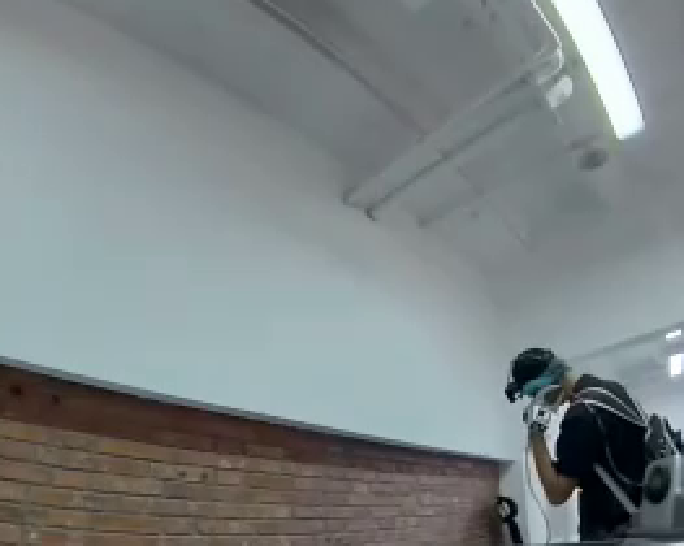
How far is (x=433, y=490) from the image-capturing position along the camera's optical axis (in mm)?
2122

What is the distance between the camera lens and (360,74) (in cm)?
215.4

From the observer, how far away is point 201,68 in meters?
1.998

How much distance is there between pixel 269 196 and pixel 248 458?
1.232m

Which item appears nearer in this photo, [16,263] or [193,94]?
[16,263]

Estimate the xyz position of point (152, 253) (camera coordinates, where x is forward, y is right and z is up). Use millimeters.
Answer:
(1297, -660, 89)

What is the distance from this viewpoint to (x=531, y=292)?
11.539 ft

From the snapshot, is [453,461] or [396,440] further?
[453,461]

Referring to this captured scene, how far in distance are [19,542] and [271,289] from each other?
1296 millimetres

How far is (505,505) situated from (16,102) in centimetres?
366.4

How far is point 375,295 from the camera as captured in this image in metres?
2.236

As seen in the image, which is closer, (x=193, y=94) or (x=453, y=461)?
(x=193, y=94)

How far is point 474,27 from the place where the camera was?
214.3 cm

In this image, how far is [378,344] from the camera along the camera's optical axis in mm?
2060

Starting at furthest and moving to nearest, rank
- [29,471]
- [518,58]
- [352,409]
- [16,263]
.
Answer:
[518,58] → [352,409] → [16,263] → [29,471]

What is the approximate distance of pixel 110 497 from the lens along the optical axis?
36.20 inches

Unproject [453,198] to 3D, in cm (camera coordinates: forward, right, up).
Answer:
(303.8, 84.0, 56.7)

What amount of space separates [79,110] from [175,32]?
30.68 inches

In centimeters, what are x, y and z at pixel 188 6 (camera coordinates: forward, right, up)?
(173.7, -68.3, 134.5)

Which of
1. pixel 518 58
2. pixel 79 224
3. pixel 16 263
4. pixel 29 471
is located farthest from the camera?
pixel 518 58

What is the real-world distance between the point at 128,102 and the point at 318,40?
38.74 inches

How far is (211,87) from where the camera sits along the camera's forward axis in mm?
2010

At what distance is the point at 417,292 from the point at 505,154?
116.8cm
